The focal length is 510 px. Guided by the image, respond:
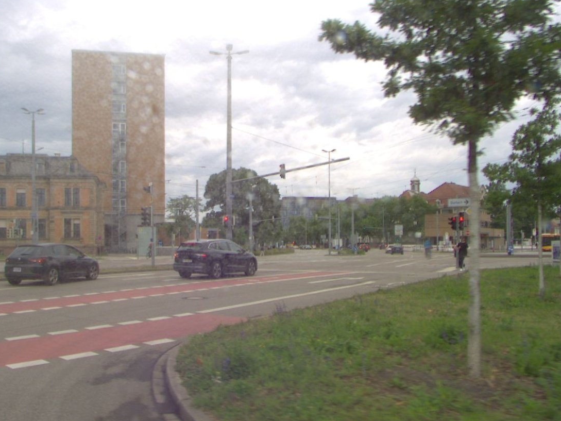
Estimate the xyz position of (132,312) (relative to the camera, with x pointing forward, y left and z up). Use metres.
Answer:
(10.58, 3.22, -2.13)

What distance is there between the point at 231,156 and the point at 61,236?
1700 inches

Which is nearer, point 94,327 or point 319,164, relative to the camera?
point 94,327

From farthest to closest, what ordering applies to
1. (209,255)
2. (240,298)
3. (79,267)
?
(209,255)
(79,267)
(240,298)

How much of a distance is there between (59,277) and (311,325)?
456 inches

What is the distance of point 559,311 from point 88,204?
65.3 metres

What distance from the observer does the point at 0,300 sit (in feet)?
39.9

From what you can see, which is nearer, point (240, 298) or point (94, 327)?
point (94, 327)

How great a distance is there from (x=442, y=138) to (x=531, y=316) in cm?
709

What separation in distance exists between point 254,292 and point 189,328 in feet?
21.6

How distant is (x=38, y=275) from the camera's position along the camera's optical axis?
15758 mm

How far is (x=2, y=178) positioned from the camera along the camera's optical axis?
215ft

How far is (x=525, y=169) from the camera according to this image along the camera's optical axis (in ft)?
47.1

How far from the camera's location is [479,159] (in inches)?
221

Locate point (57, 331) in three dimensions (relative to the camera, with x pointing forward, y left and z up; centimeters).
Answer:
(821, 383, -200)

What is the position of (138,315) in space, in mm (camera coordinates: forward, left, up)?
(10258, 2996, -2117)

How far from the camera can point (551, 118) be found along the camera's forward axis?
14.1m

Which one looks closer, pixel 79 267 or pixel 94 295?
pixel 94 295

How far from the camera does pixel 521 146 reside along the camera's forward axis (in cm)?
1468

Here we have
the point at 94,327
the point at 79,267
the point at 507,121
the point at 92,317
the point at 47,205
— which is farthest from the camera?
the point at 47,205

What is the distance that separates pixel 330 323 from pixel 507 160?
7832 millimetres

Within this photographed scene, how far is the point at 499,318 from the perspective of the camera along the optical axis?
10484mm

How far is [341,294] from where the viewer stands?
15390 mm
